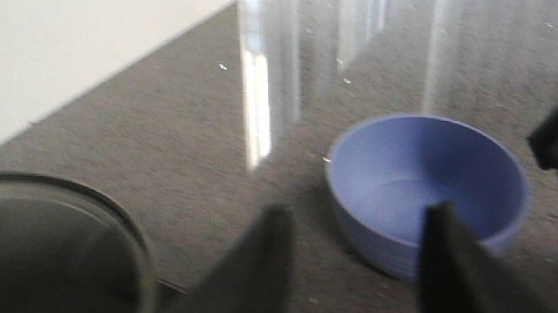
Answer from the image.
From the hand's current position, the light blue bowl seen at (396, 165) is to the right.
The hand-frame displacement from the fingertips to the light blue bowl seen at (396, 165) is 3.6 cm right, 16.1 cm down and 32.8 cm forward.
